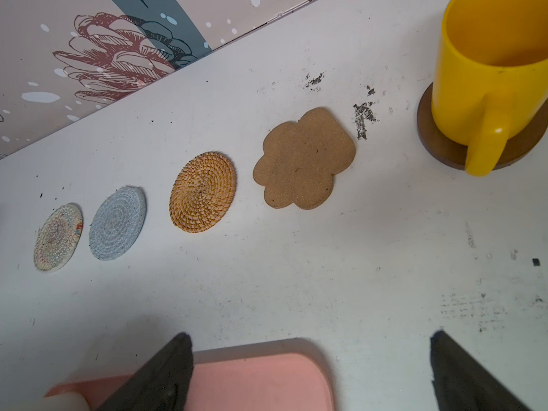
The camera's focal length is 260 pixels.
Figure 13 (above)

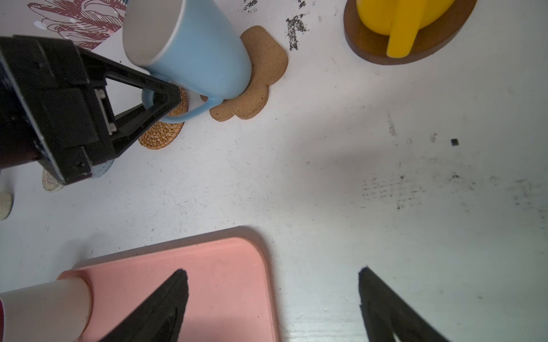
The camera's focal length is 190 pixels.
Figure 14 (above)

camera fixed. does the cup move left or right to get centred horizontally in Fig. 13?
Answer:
left
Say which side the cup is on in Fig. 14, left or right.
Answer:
right
